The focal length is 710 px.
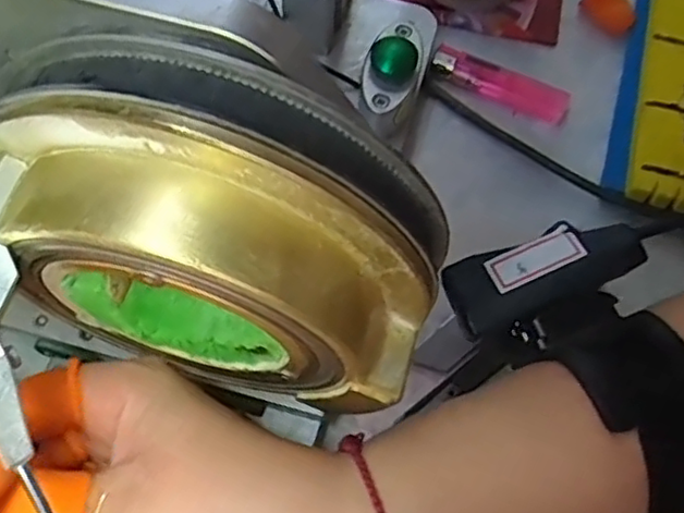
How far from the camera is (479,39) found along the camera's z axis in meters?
0.408

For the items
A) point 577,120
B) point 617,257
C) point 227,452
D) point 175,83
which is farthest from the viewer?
point 577,120

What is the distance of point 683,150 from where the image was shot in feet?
1.154

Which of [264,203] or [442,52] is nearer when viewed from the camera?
[264,203]

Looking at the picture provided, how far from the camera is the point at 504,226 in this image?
1.234ft

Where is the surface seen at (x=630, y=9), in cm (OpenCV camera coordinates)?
(15.8, -13.5, 38.7)

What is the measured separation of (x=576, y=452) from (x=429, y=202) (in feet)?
0.308

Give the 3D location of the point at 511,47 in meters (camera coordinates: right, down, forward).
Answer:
(0.097, -0.120, 0.405)

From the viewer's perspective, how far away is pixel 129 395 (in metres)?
0.205

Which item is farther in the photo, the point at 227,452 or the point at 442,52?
the point at 442,52

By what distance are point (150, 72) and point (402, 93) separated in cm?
21.2

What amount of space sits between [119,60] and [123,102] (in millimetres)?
16

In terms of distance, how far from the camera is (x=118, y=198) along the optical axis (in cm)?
14.3

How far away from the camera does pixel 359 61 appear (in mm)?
376

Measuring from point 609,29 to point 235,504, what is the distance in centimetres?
34.1

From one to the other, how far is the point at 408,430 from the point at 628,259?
0.105 meters

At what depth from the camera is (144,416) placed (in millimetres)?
200

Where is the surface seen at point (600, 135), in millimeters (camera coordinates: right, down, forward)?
(141, -66, 387)

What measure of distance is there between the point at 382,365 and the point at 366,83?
18.9 centimetres

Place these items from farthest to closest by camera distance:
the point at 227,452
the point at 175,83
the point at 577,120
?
1. the point at 577,120
2. the point at 227,452
3. the point at 175,83

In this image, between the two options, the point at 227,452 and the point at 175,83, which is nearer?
the point at 175,83

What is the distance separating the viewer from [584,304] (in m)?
0.251

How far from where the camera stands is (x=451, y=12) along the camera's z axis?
41.1 centimetres
